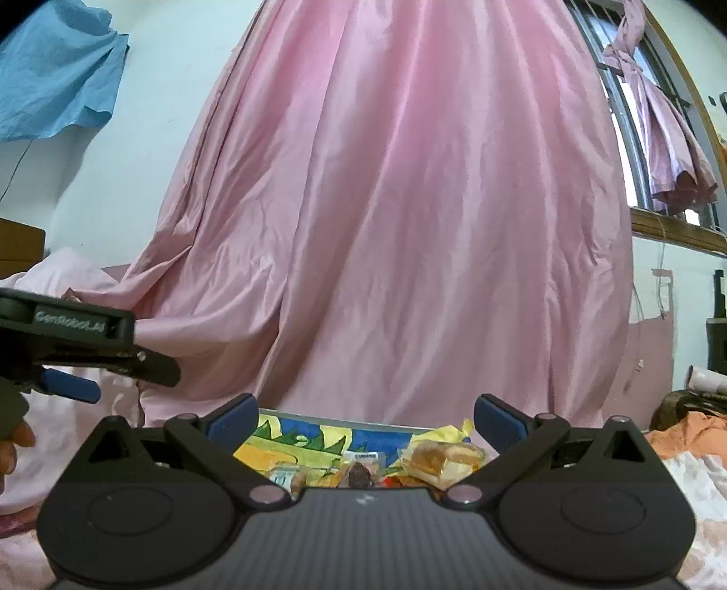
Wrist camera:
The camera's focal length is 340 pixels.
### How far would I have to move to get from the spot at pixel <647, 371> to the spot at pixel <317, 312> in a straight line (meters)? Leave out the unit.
0.857

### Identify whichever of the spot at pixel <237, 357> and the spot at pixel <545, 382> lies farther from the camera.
spot at pixel <545, 382>

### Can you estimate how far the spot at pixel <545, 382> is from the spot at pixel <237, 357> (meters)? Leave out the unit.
0.614

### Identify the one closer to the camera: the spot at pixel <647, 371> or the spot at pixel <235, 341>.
spot at pixel <235, 341>

